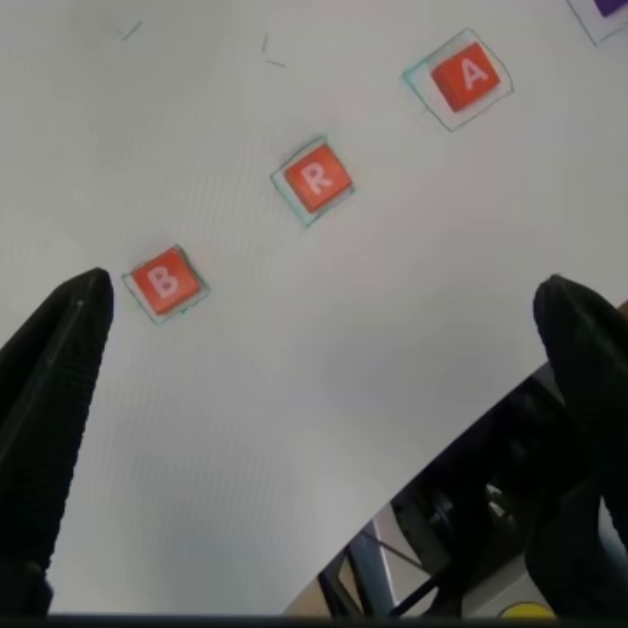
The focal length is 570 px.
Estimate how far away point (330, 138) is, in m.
0.350
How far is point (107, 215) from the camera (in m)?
0.337
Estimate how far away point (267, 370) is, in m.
0.349
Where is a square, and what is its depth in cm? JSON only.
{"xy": [463, 70], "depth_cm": 34.3}
